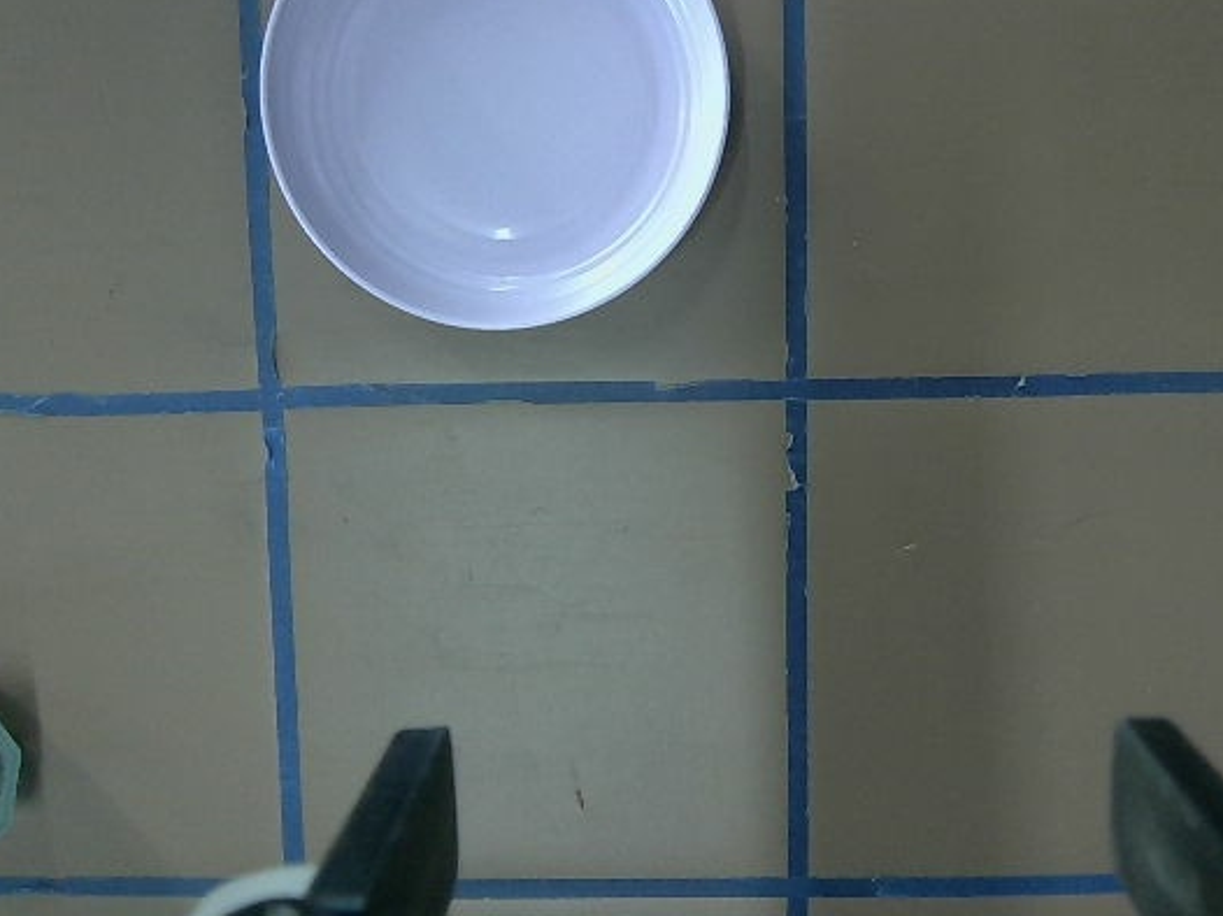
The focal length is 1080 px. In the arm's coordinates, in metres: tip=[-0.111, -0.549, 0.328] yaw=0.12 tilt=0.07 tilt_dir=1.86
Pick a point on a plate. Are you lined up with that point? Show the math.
Plate: pixel (496, 56)
Going straight down, the gripper lands at: (734, 451)
Offset right in the picture ≈ -0.103 m
Offset up in the picture ≈ 0.181 m
Picture right, in the arm's axes = (cos(yaw), sin(yaw)) = (cos(0.12), sin(0.12)) = (0.993, 0.120)
Picture up, in the arm's axes = (-sin(yaw), cos(yaw)) = (-0.120, 0.993)
Move = offset right × picture right + offset up × picture up = -0.103 × (0.993, 0.120) + 0.181 × (-0.120, 0.993) = (-0.124, 0.167) m
Goal = tip + move = (-0.111, -0.549) + (-0.124, 0.167) = (-0.235, -0.382) m
Distance to move = √((-0.124)² + 0.167²) = 0.208 m
Lined up (within 0.02 m)? 0.208 ≥ 0.02, so no
